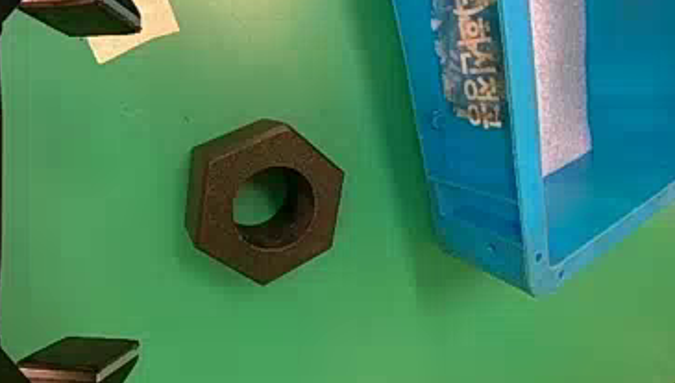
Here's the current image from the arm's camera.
Question: In terms of distance to the camera, which is greater: the nut at pixel (220, 187) or the surface at (607, 195)? Tell me briefly.
Answer: It would be the surface at (607, 195).

Question: Can you estimate how far the nut at pixel (220, 187) is from the bin at pixel (524, 145)? Tell me briefly.
Answer: 18.0 centimetres

Question: Tell me the depth offset from the surface at (130, 172) to the surface at (463, 187). Tell me briefly.
Answer: It's 6.0 centimetres deeper.

